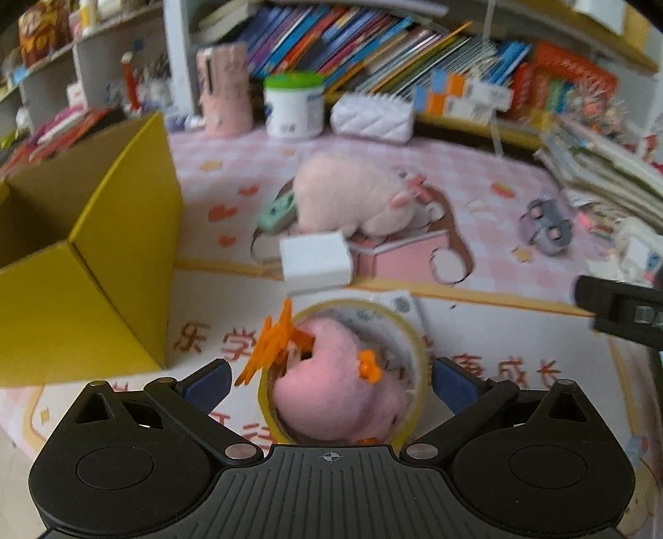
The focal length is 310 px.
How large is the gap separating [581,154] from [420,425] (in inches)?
15.47

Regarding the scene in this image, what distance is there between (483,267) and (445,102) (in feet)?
1.19

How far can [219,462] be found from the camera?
0.186 feet

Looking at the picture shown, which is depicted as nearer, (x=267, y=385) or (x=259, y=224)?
(x=267, y=385)

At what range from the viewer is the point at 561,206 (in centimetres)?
36.6

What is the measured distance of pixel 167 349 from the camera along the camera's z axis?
20.1 cm

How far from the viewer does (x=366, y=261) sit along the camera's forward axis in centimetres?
26.7

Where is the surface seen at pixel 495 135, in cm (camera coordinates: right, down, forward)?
(29.5, -27.4, 45.9)

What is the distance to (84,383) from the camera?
0.17m

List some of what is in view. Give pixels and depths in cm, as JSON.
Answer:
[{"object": "tape roll", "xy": [422, 366], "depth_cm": 14.1}, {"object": "yellow box", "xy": [83, 257], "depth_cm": 10.8}]

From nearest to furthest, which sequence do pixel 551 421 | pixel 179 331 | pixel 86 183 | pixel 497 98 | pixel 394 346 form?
pixel 551 421 < pixel 394 346 < pixel 179 331 < pixel 86 183 < pixel 497 98

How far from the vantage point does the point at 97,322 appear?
0.14 metres

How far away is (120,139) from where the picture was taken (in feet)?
0.78

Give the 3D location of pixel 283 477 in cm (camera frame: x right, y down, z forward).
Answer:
(-1.0, 3.7, 5.2)

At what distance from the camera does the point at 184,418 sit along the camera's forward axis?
0.229ft

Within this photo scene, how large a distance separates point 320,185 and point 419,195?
0.15m

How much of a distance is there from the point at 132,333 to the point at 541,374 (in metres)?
0.28

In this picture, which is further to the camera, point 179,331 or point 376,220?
point 376,220
